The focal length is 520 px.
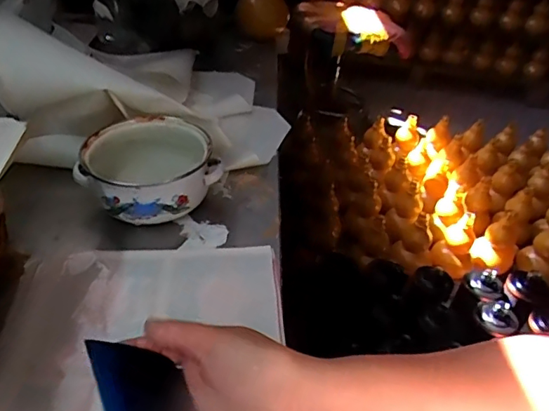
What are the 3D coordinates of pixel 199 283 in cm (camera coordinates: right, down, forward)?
(-7.2, 7.4, 49.0)

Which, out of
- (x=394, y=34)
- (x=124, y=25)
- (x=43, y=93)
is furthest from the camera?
(x=394, y=34)

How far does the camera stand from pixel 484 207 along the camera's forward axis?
1.284 metres

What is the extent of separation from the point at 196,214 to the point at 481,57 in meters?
2.087

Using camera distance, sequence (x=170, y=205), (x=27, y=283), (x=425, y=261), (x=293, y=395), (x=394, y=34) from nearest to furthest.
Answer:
(x=293, y=395)
(x=27, y=283)
(x=170, y=205)
(x=425, y=261)
(x=394, y=34)

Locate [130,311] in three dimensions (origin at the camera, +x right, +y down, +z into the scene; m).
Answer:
(-0.128, 0.094, 0.457)

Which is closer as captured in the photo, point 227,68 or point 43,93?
point 43,93

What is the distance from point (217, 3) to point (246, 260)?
1.714 feet

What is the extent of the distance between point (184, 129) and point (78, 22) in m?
0.546

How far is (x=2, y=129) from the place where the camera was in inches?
16.85

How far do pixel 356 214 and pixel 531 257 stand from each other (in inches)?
17.42

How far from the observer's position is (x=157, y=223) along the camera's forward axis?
0.548 m

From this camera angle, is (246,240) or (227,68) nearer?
(246,240)

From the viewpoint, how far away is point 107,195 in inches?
20.80

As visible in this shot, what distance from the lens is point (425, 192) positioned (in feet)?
4.481

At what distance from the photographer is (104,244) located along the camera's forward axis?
0.560m

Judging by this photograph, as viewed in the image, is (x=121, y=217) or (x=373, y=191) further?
(x=373, y=191)

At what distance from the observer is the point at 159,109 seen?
610mm

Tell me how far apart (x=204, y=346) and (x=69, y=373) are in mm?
161

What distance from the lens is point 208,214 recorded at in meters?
0.579

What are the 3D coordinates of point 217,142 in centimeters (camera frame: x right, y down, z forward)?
(-7.0, -7.6, 62.9)

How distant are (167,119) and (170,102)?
0.78 inches

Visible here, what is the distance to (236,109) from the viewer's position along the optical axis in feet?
2.458
